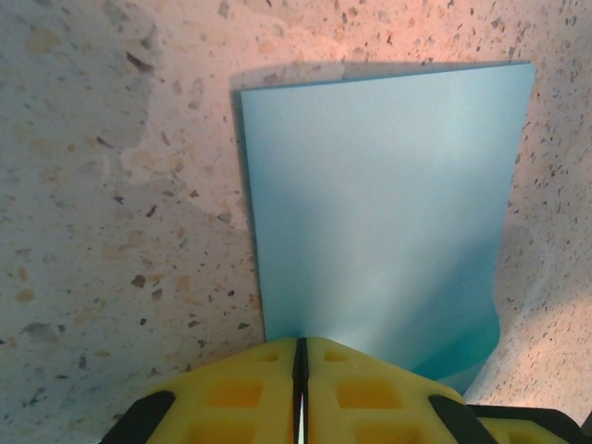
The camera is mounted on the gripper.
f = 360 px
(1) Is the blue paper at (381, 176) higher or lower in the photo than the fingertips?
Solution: In the photo, the blue paper at (381, 176) appears higher than the fingertips.
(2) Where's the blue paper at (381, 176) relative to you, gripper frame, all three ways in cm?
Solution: Approximately 2.0 cm to the right, 4.2 cm up and 1.8 cm forward.
